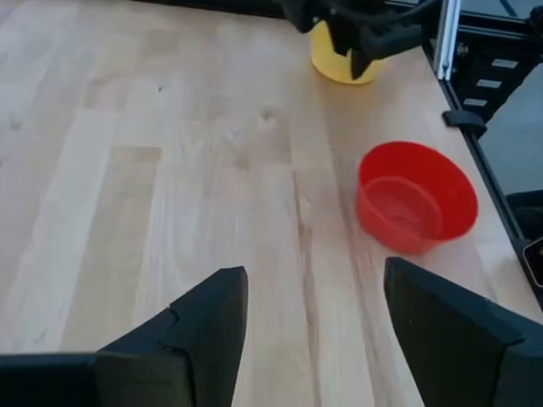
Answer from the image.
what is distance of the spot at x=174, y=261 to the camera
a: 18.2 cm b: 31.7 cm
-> b: 31.7 cm
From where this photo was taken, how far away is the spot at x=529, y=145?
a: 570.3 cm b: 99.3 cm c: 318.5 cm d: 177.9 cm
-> d: 177.9 cm
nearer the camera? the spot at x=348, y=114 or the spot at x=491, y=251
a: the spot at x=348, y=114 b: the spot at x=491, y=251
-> b: the spot at x=491, y=251
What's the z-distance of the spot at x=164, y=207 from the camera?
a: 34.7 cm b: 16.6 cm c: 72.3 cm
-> a: 34.7 cm
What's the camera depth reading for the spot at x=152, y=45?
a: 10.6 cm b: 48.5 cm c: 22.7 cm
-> b: 48.5 cm
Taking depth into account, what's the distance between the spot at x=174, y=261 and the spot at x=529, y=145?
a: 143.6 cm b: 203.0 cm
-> b: 203.0 cm
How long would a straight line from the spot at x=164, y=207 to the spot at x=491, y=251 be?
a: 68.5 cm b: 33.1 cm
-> b: 33.1 cm
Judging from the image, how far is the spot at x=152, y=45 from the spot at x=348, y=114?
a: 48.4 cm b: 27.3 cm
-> b: 27.3 cm
